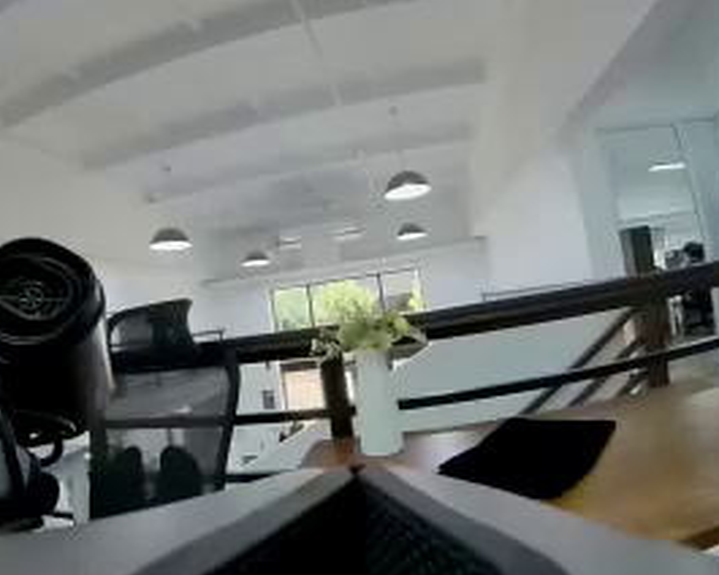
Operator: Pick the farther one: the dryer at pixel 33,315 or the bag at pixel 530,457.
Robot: The bag is deeper.
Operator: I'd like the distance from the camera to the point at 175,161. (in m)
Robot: Roughly 5.098 m from the viewpoint.
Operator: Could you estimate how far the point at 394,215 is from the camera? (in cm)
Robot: 652.8 cm.
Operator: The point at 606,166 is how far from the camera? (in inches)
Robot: About 136.9 in from the camera.
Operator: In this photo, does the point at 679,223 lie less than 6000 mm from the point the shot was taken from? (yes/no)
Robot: Yes.
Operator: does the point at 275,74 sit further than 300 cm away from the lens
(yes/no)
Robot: Yes.
